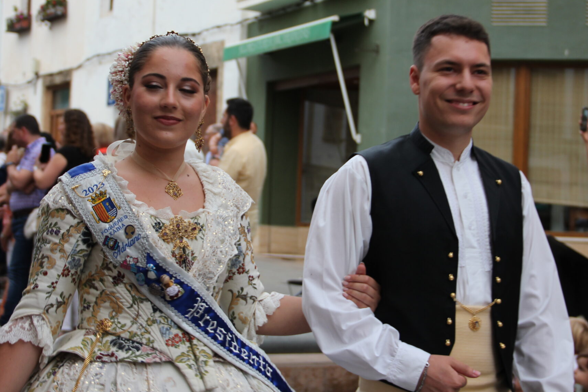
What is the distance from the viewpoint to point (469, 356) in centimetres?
255

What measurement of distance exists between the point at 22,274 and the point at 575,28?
7.99 meters

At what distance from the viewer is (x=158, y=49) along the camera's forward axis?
2631 millimetres

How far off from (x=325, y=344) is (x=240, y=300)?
16.0 inches

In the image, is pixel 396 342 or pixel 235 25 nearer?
pixel 396 342

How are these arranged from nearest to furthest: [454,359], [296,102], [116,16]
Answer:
[454,359], [296,102], [116,16]

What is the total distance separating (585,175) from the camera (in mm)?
12273

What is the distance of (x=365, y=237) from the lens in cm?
259

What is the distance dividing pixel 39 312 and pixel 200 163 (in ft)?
2.41

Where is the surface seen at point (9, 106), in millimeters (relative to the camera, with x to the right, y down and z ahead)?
(-7859, -2462, 24803)

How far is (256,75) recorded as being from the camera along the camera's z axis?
623 inches

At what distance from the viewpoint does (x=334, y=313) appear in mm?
2486

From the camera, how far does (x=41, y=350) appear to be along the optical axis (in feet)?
7.98

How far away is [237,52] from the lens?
49.1 ft

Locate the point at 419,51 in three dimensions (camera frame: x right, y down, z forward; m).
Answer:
(0.38, -0.44, 2.73)

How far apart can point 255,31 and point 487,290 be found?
44.6 feet

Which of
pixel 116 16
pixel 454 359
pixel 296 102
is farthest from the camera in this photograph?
pixel 116 16

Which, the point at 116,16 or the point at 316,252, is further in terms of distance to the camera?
the point at 116,16

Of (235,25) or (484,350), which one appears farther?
(235,25)

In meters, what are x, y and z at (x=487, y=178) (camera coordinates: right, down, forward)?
(0.59, -0.05, 2.74)

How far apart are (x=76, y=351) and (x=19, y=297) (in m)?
5.89

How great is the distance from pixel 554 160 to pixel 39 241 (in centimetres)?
1081

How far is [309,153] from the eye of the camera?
15810 mm
